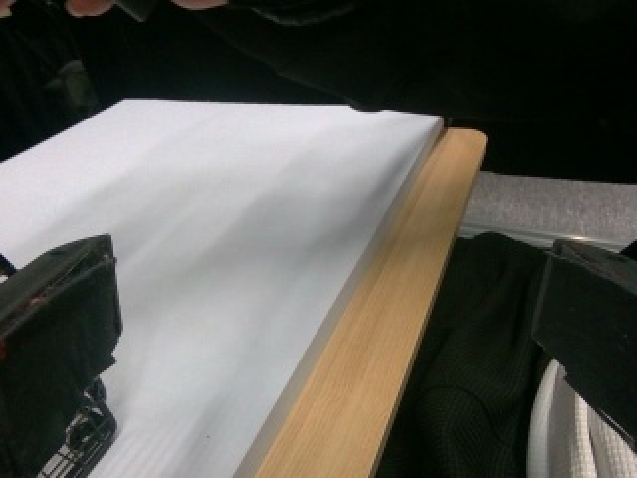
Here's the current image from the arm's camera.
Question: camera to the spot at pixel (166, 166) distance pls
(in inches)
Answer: 18.1 in.

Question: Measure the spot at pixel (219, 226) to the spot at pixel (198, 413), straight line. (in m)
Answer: 0.171 m.

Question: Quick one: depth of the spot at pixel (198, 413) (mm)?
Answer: 214 mm.

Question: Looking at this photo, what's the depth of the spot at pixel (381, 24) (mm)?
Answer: 238 mm.

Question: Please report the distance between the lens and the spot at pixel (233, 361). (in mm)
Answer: 239 mm.

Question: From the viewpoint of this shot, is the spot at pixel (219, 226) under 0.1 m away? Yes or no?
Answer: No.

